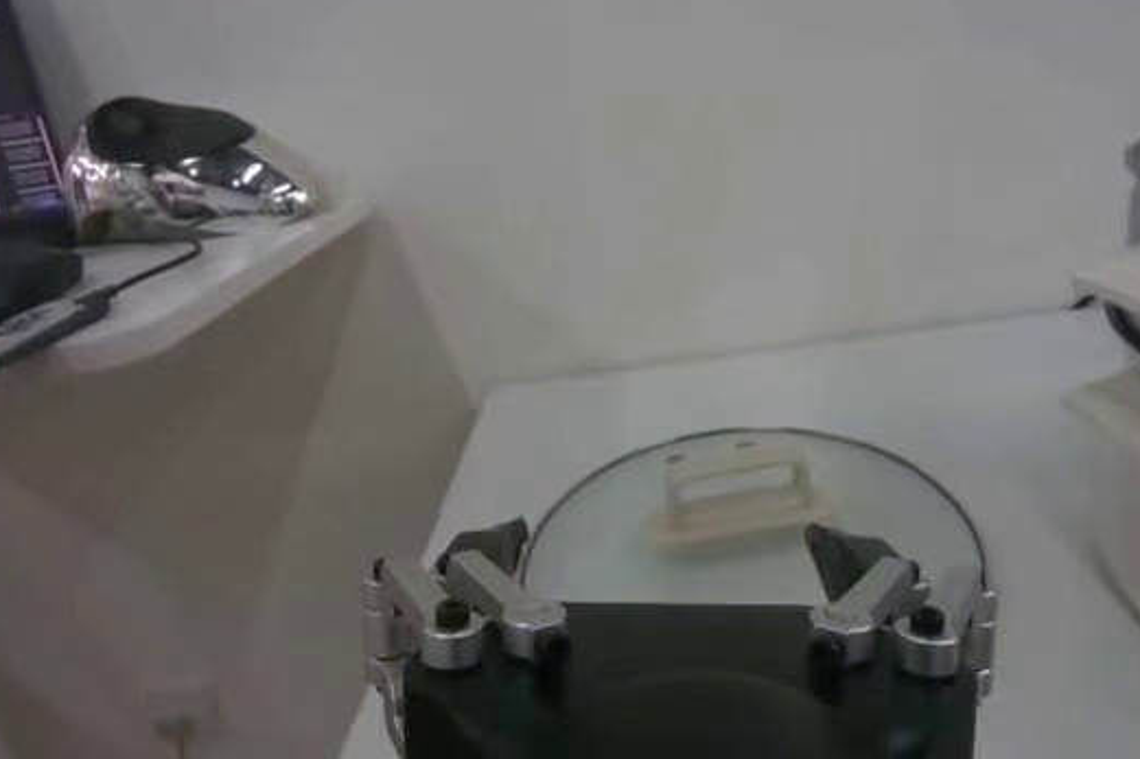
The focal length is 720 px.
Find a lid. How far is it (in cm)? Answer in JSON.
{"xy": [675, 528], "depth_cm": 42.7}
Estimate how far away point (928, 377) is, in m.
0.620
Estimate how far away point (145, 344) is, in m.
0.366
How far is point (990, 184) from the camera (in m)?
0.653
